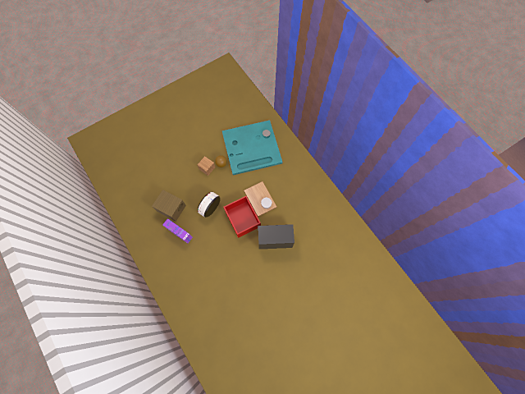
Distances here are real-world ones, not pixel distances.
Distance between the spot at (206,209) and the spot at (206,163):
183 millimeters
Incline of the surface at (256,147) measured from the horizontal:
0 degrees
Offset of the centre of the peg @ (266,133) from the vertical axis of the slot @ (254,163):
122 millimeters
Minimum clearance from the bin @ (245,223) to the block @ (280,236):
13 millimeters
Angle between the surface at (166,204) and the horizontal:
0 degrees
